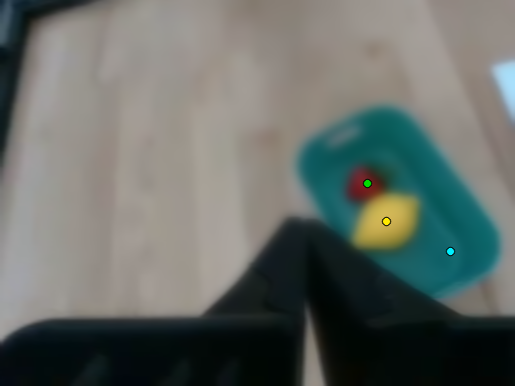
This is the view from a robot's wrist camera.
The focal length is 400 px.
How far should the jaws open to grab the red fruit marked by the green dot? 3.1 cm
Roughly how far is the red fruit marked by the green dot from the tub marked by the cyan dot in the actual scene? 8.7 cm
